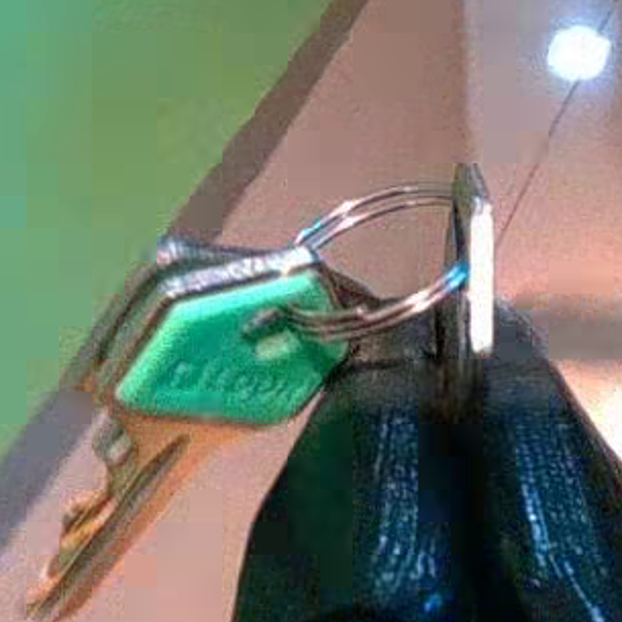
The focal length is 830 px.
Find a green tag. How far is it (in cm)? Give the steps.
Location: (200, 364)
Edges: (119, 384), (316, 340)
Span in pixels = sqrt((316 - 119)**2 + (384 - 340)**2) = 202 px
Real span ~ 2.0 cm
Depth = focal length * real span / span in pixels = 830 * 2.0 / 202 = 8.2 cm
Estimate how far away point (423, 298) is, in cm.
8.7
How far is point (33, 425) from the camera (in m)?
0.366
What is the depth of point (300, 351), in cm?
8.4
